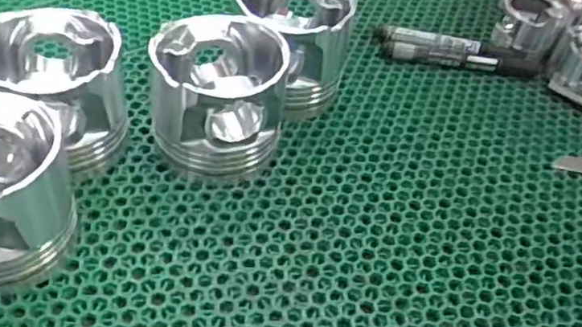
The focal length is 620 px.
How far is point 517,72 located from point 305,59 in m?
0.22

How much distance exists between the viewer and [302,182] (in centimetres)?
46.9

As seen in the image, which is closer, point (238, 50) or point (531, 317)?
point (531, 317)

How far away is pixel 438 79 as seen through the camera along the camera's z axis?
1.878ft

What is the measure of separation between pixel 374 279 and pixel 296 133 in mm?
146

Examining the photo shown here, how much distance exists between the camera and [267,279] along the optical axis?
40.6 centimetres

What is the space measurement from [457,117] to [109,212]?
30.0 centimetres

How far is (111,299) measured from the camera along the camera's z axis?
38.3 cm

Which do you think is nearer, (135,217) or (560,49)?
(135,217)

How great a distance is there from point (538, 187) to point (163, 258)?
0.964 feet

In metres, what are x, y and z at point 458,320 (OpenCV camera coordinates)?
(0.108, 0.102, 0.400)

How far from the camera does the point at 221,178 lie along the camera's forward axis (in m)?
0.46

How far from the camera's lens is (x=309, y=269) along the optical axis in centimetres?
41.5

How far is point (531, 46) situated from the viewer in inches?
23.64

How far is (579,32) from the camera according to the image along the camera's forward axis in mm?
576

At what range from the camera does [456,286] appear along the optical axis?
41.9cm

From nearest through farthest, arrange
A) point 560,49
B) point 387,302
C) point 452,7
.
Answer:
point 387,302
point 560,49
point 452,7

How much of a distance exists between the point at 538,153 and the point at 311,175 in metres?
0.19

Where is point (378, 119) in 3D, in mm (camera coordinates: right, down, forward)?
(73, -37, 529)

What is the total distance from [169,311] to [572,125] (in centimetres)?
37.9

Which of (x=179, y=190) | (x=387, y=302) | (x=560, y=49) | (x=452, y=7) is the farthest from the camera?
(x=452, y=7)

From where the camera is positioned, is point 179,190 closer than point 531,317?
No

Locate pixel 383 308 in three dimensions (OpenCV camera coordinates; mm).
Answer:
(60, 94, 400)
